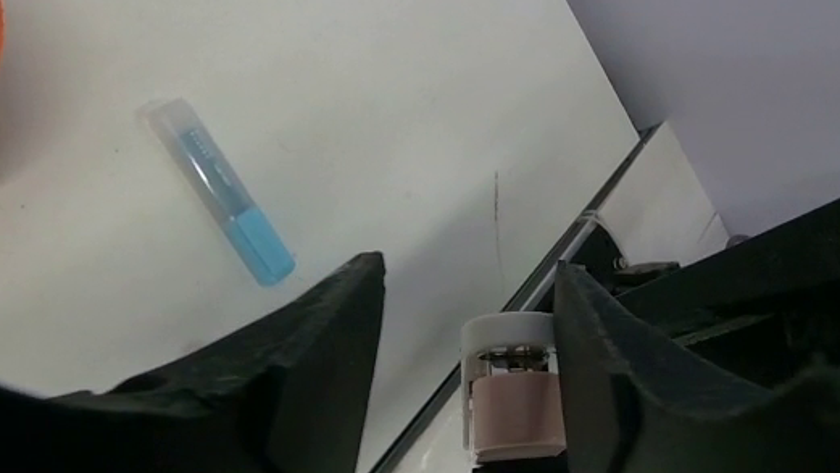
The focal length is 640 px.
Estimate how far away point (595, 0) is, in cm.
68.0
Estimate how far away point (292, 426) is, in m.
0.086
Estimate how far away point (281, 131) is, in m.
0.402
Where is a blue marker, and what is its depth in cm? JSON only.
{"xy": [173, 120], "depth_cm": 34.9}
